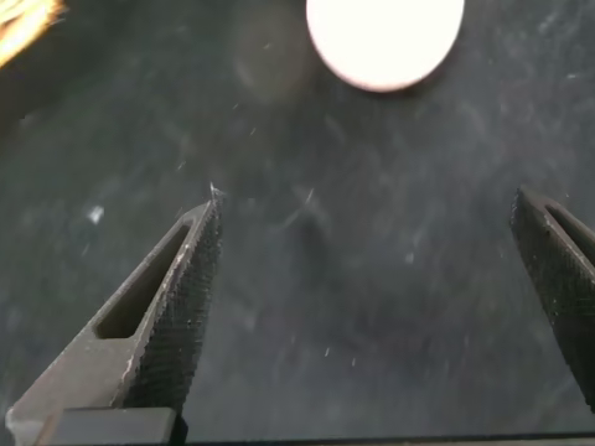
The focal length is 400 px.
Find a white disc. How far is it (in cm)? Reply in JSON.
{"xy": [384, 39], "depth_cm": 17.2}
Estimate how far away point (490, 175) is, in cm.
21.4
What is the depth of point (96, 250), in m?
0.180
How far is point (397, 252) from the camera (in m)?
0.206
